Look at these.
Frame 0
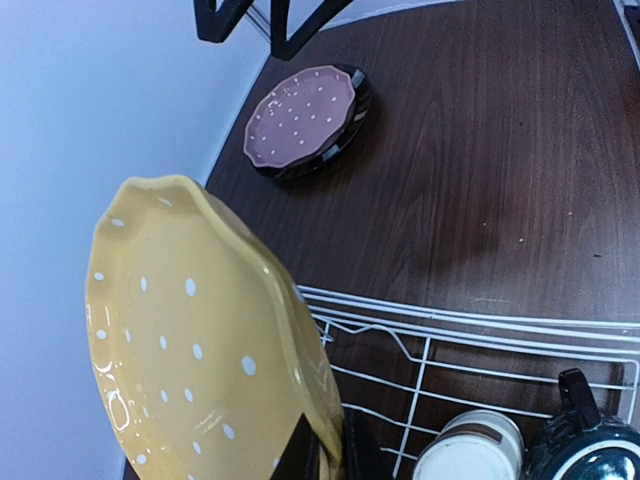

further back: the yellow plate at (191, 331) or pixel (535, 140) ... Pixel (535, 140).
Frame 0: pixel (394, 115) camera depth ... 42.6 centimeters.
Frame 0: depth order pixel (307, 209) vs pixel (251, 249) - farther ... Pixel (307, 209).
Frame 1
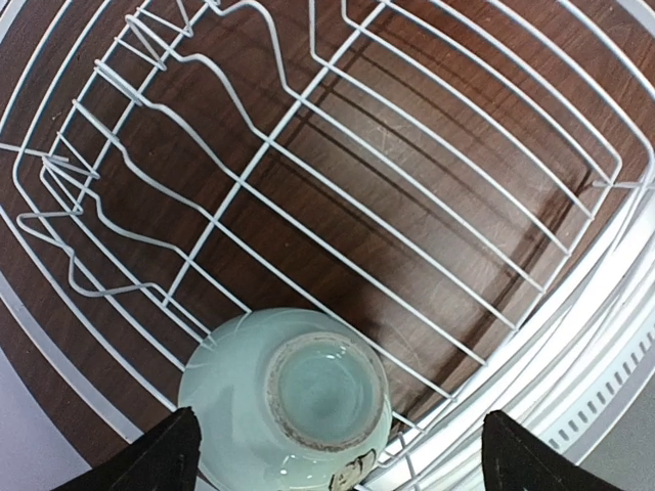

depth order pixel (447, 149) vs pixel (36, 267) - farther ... Pixel (36, 267).
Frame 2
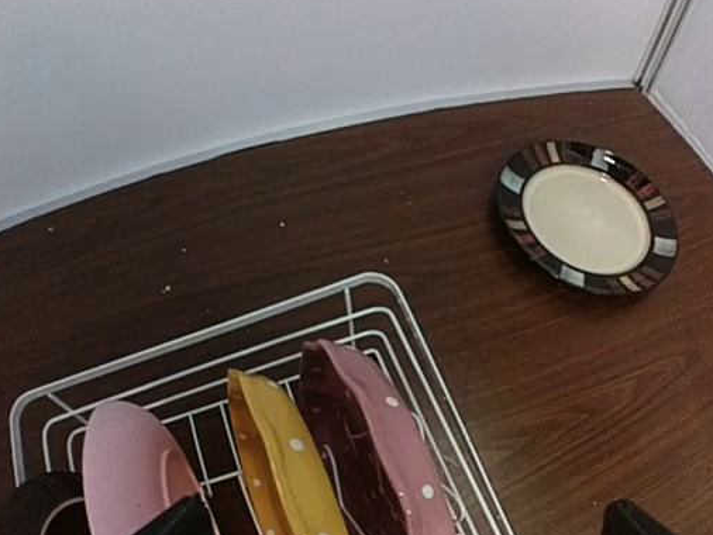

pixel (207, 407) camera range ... 39.3 centimeters.
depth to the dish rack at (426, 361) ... 41.6 centimeters.
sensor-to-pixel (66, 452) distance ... 37.2 centimeters.
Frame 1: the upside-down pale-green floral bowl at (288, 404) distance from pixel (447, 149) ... 17.6 centimeters.
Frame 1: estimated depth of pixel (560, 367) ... 21.2 centimeters.
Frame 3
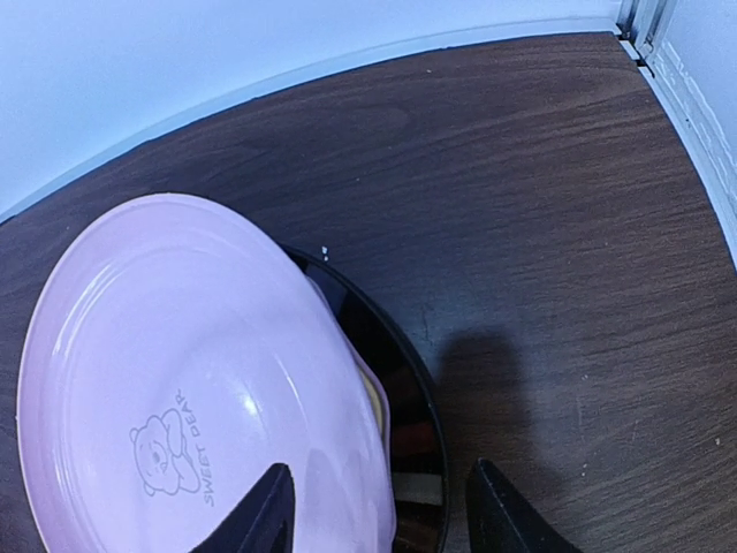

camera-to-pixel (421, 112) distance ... 21.4 centimeters.
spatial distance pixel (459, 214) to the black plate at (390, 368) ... 8.7 centimeters.
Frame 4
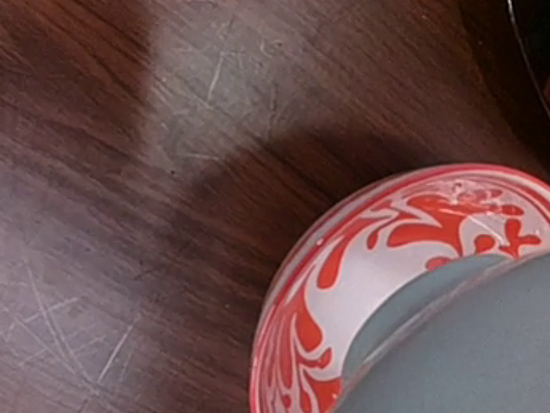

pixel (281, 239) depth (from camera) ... 18.6 centimeters.
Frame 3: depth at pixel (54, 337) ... 14.1 centimeters.
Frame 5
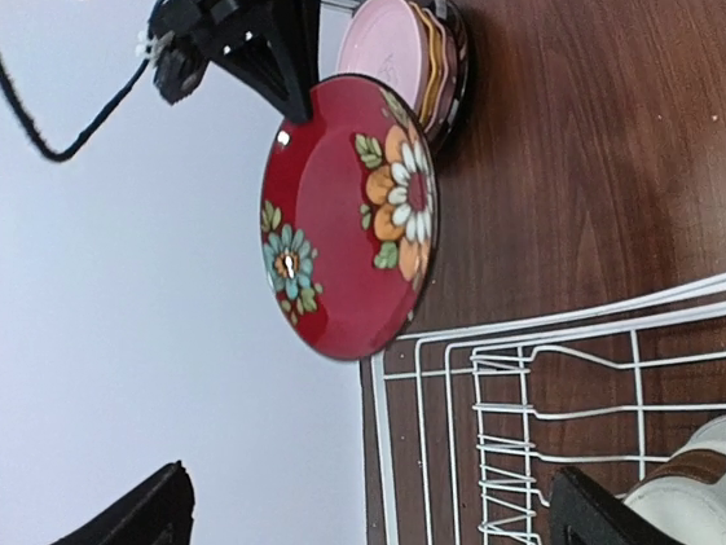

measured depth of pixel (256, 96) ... 67.6 centimeters.
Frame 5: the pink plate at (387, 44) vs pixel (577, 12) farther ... The pink plate at (387, 44).
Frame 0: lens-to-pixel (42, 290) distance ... 40.5 centimeters.
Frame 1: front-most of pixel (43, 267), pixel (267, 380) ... Pixel (267, 380).
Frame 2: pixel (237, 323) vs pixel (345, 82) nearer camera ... Pixel (237, 323).
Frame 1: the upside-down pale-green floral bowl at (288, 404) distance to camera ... 12.4 centimeters.
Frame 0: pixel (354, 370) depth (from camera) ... 33.5 centimeters.
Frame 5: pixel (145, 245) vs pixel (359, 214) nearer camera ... Pixel (359, 214).
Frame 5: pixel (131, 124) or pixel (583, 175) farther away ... Pixel (131, 124).
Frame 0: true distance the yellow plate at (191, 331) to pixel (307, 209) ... 32.7 centimeters.
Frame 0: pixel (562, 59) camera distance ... 31.4 centimeters.
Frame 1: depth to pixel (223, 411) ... 12.8 centimeters.
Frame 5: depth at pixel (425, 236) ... 18.7 centimeters.
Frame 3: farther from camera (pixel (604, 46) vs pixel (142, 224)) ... Pixel (604, 46).
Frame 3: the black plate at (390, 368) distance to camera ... 14.5 centimeters.
